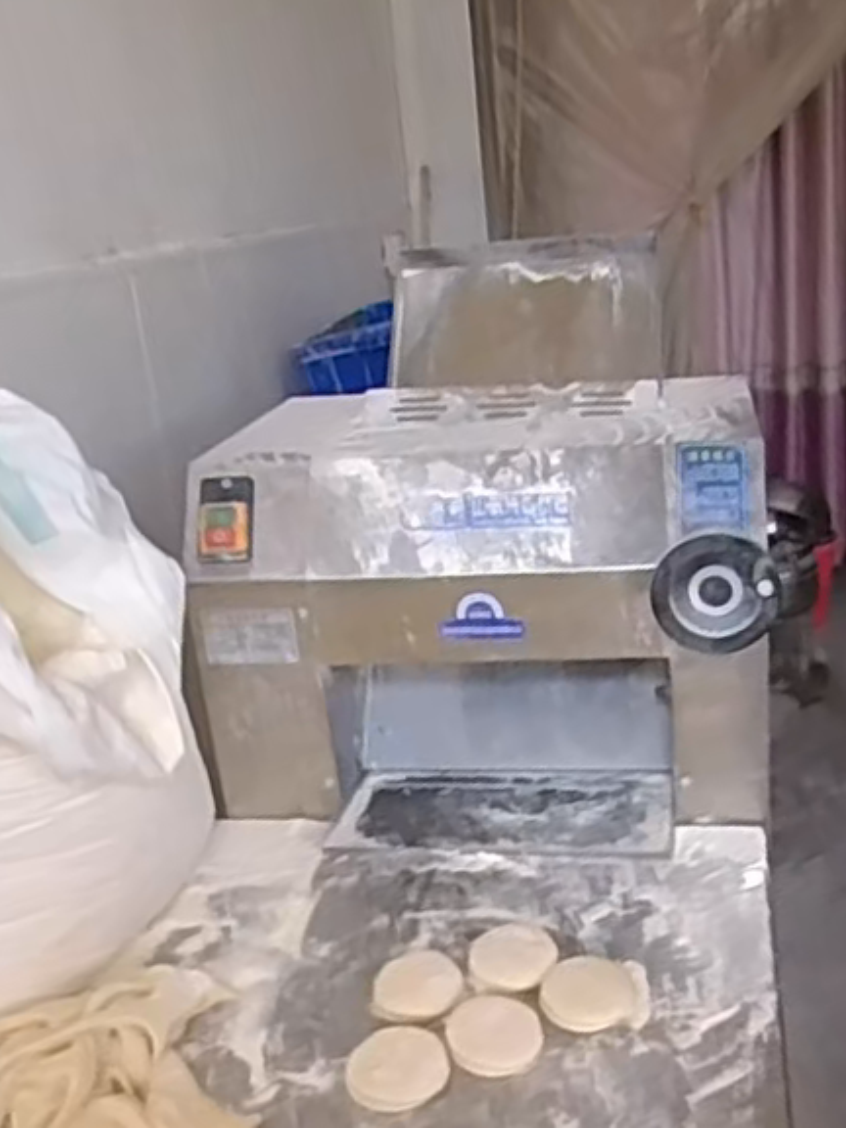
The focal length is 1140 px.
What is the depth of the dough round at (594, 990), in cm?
95.3
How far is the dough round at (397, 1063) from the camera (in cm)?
88.8
